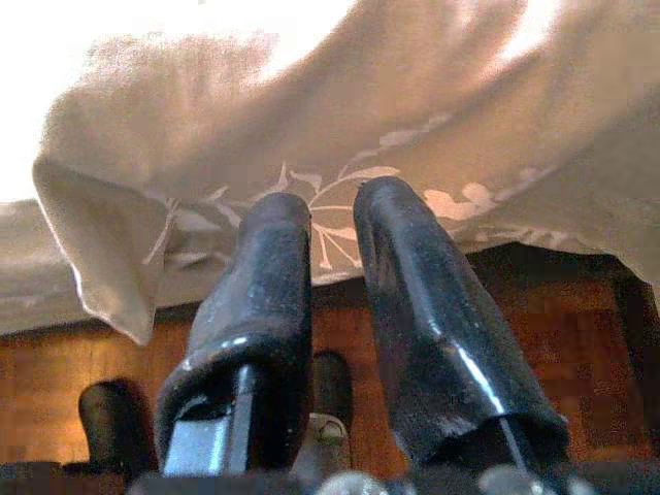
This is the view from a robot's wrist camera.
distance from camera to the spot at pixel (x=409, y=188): 9.0 cm
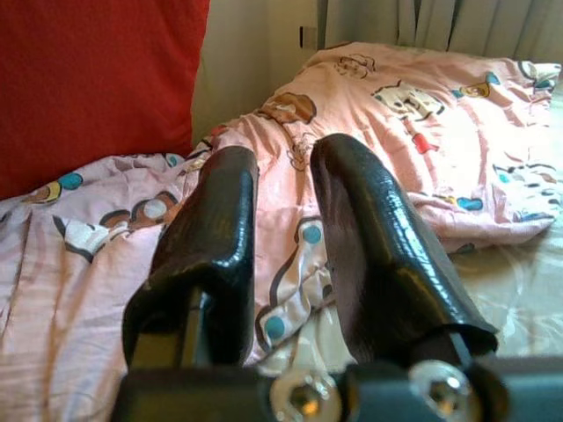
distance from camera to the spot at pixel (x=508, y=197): 60.4 cm
